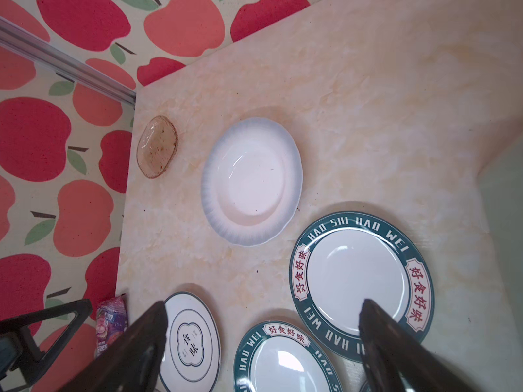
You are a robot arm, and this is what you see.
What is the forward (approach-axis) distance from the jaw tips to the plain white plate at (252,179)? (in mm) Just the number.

328

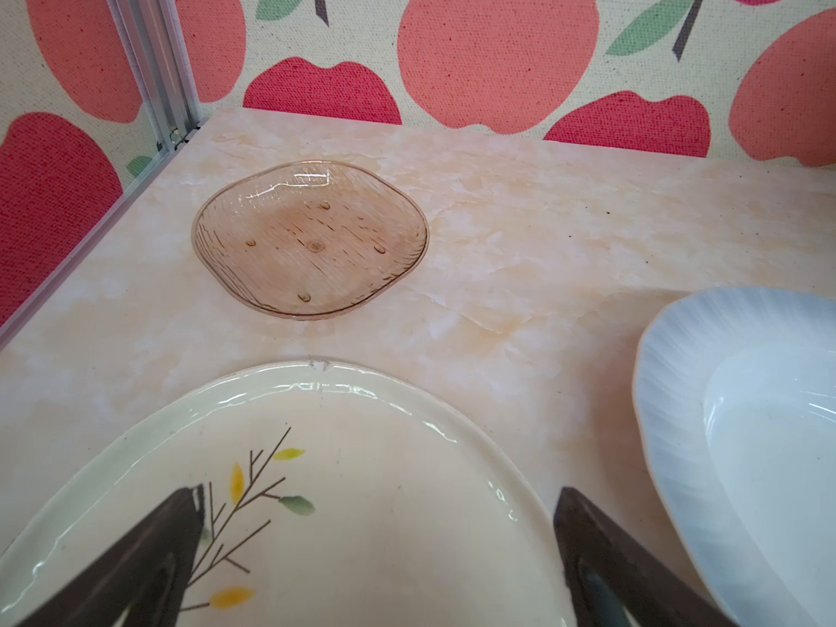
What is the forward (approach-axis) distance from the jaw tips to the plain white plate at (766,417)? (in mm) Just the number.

83

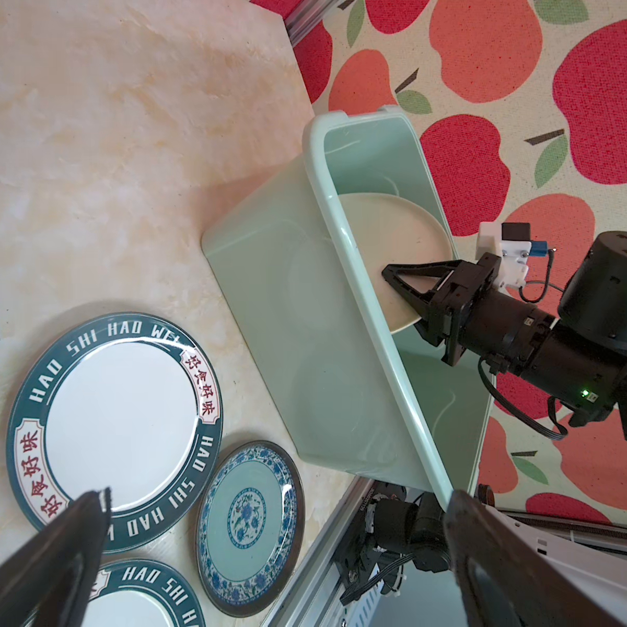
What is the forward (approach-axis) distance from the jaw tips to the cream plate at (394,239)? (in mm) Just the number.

309

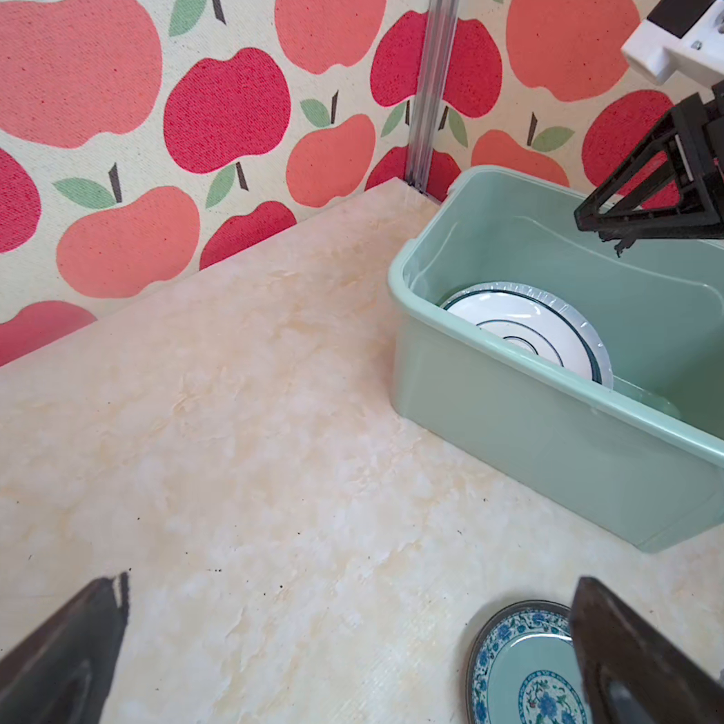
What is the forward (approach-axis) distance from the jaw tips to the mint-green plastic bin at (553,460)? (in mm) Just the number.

276

